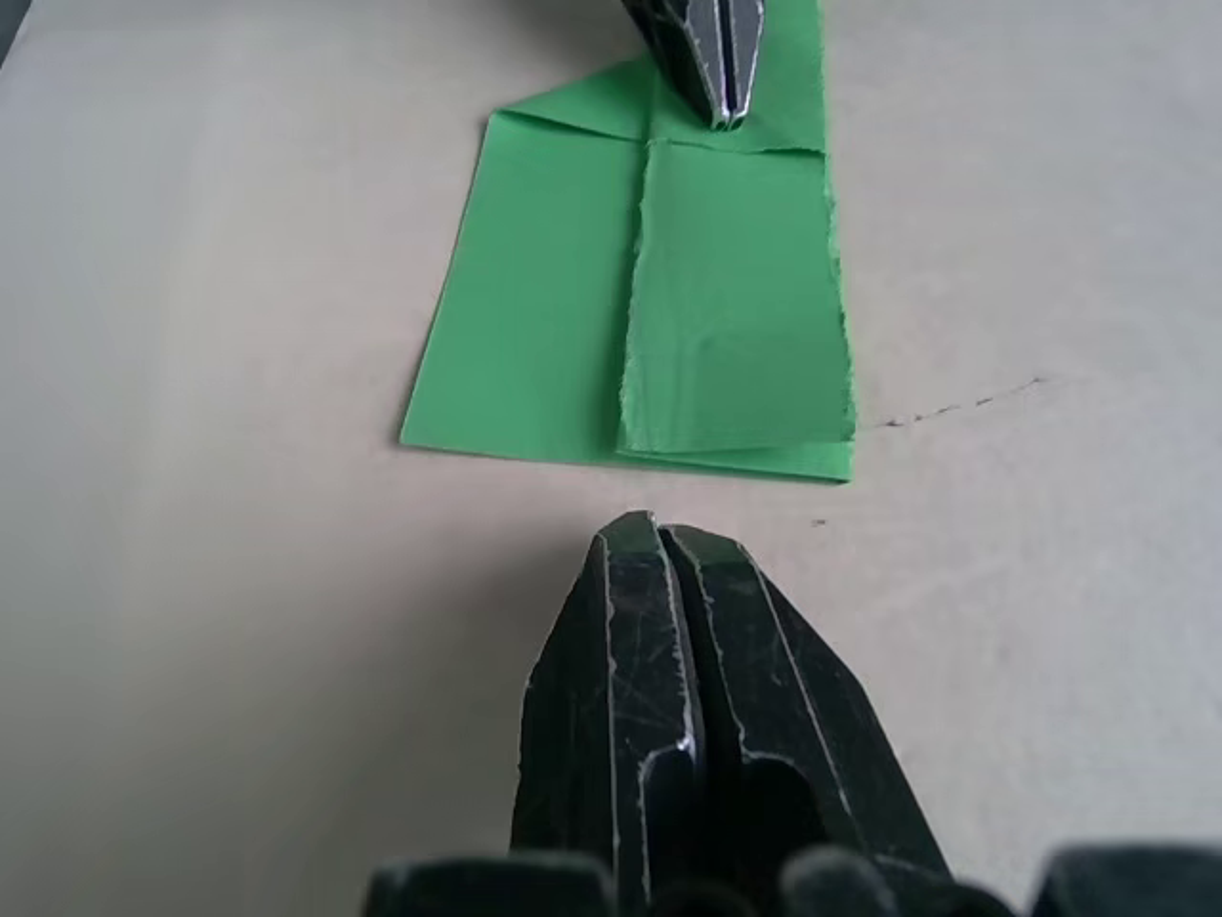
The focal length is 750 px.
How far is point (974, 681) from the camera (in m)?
0.101
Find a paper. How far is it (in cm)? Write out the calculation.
Location: (608, 205)
Endpoints: (465, 217), (833, 240)
Apparent size = √((833 - 465)² + (240 - 217)²) = 369 px
Real size ≈ 6.8 cm
Distance from the camera = focal length × real size / apparent size = 750 × 6.8 / 369 = 13.8 cm
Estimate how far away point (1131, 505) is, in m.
0.113
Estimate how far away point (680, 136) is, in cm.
14.8
